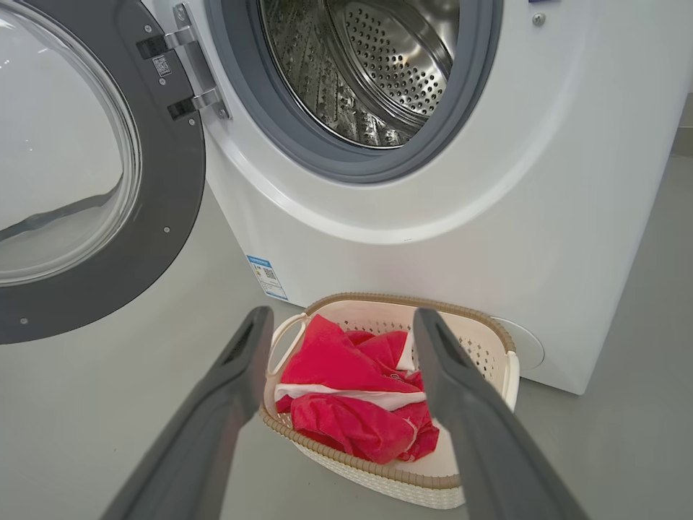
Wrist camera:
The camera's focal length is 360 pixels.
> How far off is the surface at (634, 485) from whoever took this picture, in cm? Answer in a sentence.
The surface at (634, 485) has a depth from the camera of 38.3 cm.
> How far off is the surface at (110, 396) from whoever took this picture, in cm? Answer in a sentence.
The surface at (110, 396) has a depth from the camera of 66.1 cm.
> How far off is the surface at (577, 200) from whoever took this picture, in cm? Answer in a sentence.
The surface at (577, 200) has a depth from the camera of 32.2 cm.
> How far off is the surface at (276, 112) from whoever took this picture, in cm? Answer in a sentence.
The surface at (276, 112) has a depth from the camera of 49.9 cm.
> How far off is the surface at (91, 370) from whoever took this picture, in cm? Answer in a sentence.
The surface at (91, 370) has a depth from the camera of 73.6 cm.
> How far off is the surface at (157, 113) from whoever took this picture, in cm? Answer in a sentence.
The surface at (157, 113) has a depth from the camera of 45.2 cm.
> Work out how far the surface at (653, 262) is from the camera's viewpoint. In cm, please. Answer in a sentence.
The surface at (653, 262) is at a depth of 65.2 cm.
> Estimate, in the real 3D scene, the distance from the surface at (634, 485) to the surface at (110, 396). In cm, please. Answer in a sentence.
The direct distance between the surface at (634, 485) and the surface at (110, 396) works out to 84.4 cm.
